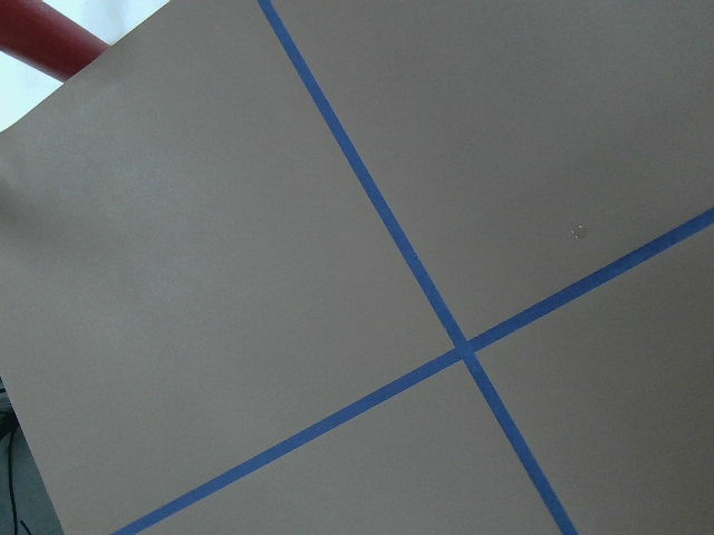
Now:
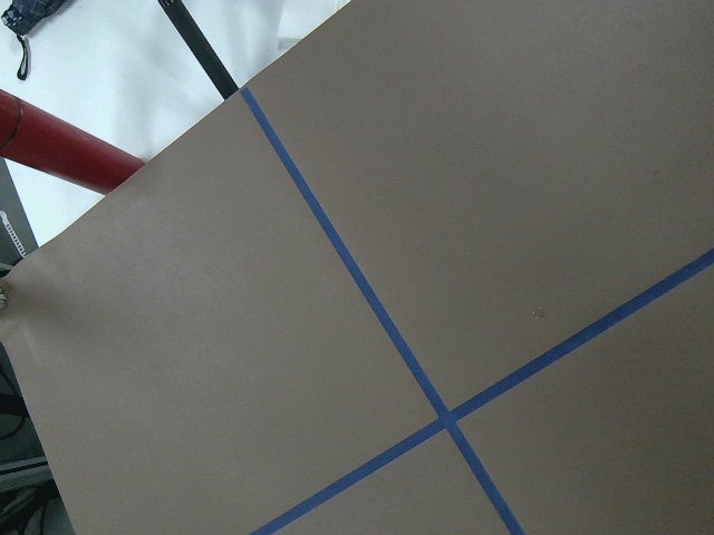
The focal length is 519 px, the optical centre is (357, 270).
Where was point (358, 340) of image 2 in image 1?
[366, 257]
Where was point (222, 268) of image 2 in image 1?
[207, 169]
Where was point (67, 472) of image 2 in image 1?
[26, 395]
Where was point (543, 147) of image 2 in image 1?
[600, 36]
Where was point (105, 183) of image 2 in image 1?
[65, 67]
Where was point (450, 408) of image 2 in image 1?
[468, 337]
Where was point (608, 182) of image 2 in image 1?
[674, 81]
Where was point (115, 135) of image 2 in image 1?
[80, 15]
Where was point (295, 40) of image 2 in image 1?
out of view
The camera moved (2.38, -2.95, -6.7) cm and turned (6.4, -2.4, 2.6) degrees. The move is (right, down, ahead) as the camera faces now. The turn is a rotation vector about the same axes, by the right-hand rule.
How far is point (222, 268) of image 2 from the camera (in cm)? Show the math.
In image 1: (207, 169)
Lens distortion: small
With the camera's turn undone = (207, 169) rotated by (-6.4, 2.4, -2.6) degrees = (229, 235)
Disparity in y = 235 - 268 = -33 px
Pixels from centre = 235 - 270 = -35 px
Depth = (focal length * move down - pixels from centre * move ahead) / disparity = (519 * (-2.95) - (-35) * (-6.7)) / (-33) = (-1531.05 - 234.5) / (-33) = -1765.55 / (-33) = 53.5 cm
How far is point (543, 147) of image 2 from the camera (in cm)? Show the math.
In image 1: (600, 36)
Lens distortion: small
With the camera's turn undone = (600, 36) rotated by (-6.4, 2.4, -2.6) degrees = (606, 88)
Disparity in x = 606 - 543 = 63 px
Pixels from centre = 606 - 357 = 249 px
Depth = (focal length * move right - pixels from centre * move ahead) / disparity = (519 * 2.38 - 249 * (-6.7)) / 63 = (1235.22 - (-1668.3)) / 63 = 2903.52 / 63 = 46.1 cm
